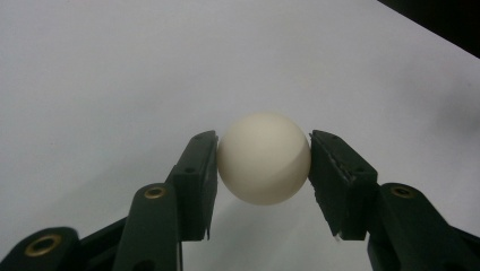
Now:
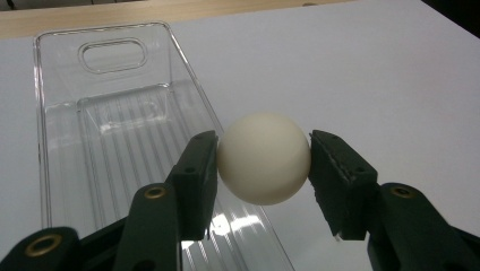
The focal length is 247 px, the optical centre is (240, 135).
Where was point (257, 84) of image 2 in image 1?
[32, 89]
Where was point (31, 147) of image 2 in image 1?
out of view
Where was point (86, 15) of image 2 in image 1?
out of view
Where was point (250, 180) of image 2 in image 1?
moved
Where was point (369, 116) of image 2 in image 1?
[220, 107]
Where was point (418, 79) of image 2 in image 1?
[291, 43]
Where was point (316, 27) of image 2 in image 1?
out of view
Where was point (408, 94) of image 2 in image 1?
[277, 65]
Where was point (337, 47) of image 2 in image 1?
[184, 15]
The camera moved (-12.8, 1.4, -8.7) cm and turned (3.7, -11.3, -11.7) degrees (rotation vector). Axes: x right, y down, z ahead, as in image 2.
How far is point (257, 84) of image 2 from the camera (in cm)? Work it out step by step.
In image 1: (32, 89)
Lens distortion: small
Corrected for the turn = (32, 89) rotated by (-3.7, 11.3, 11.7) degrees = (116, 79)
Shift in x = 116 − 257 = -141 px
Pixels from centre = 116 − 240 = -124 px
Depth = (focal length × move right − pixels from centre × move ahead) / shift = (247 × (-12.8) − (-124) × (-8.7)) / (-141) = (-3161.6 − 1078.8) / (-141) = -4240.4 / (-141) = 30.1 cm
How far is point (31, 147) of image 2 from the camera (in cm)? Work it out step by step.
In image 1: out of view, so can't triangulate
Estimated depth ≈ 21.1 cm
